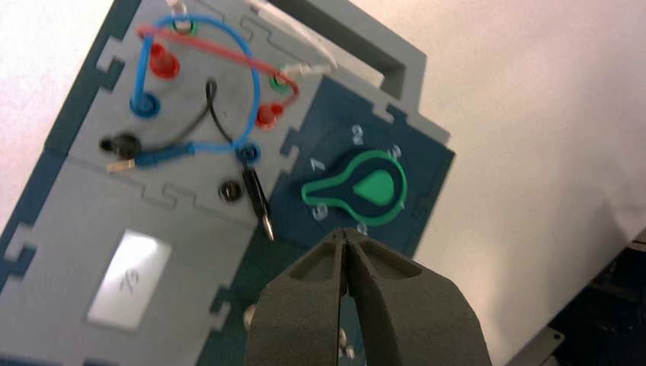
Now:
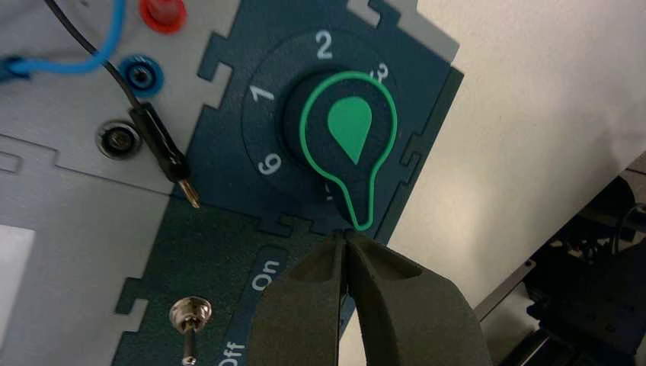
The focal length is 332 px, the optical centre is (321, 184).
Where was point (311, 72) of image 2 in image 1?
[348, 150]
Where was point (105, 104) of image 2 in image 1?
[226, 168]
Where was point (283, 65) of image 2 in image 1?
[332, 147]
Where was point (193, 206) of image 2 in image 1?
[269, 237]
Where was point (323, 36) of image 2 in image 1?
[356, 128]
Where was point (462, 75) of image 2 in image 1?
[454, 153]
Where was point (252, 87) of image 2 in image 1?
[311, 159]
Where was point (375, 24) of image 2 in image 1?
[391, 122]
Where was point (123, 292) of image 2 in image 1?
[216, 297]
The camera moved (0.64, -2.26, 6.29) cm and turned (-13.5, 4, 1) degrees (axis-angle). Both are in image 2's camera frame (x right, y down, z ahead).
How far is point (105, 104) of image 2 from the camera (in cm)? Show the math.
Same point in image 1: (226, 168)
Lens distortion: small
Corrected for the turn = (226, 168) rotated by (13.5, -4, -1) degrees = (195, 88)
Parallax in x = 195 - 105 = 90 px
Pixels from centre = 195 - 321 = -126 px
Depth = (focal length * move right - pixels from centre * move ahead) / parallax = (332 * 0.64 - (-126) * 6.29) / 90 = (212.48 - (-792.54)) / 90 = 1005.02 / 90 = 11.2 cm
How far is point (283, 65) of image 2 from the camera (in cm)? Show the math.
Same point in image 1: (332, 147)
Lens distortion: small
Corrected for the turn = (332, 147) rotated by (13.5, -4, -1) degrees = (307, 64)
Parallax in x = 307 - 283 = 24 px
Pixels from centre = 307 - 321 = -14 px
Depth = (focal length * move right - pixels from centre * move ahead) / parallax = (332 * 0.64 - (-14) * 6.29) / 24 = (212.48 - (-88.06)) / 24 = 300.54 / 24 = 12.5 cm
